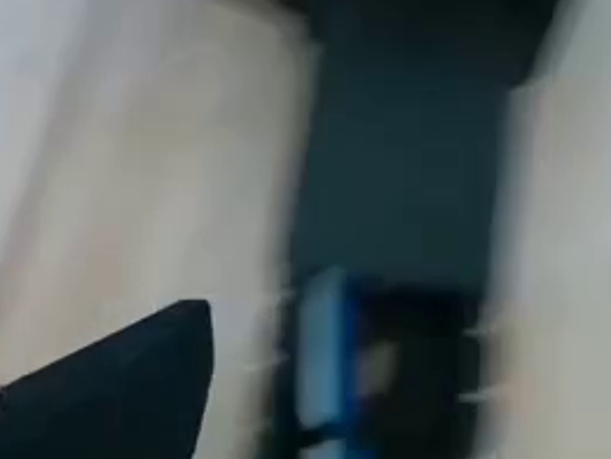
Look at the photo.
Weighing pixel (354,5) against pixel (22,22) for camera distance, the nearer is pixel (354,5).
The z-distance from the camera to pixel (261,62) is 22.6 centimetres.
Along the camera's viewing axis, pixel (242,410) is 20.7 centimetres out.
